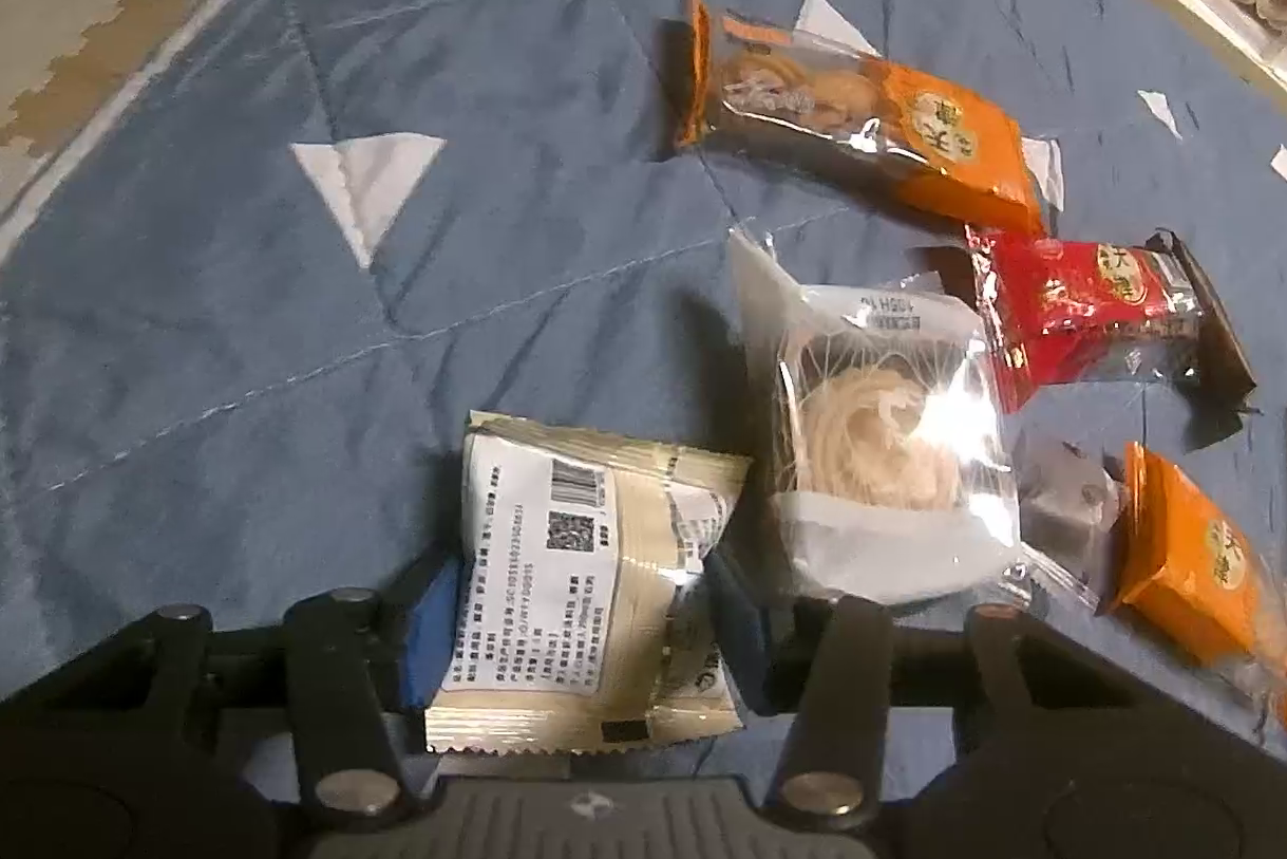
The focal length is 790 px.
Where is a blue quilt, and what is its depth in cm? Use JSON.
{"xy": [191, 263], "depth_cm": 16.7}
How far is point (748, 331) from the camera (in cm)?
18.2
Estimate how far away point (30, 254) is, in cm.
16.2
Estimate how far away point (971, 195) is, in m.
0.218
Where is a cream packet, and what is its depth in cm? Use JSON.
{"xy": [592, 591], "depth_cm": 13.5}
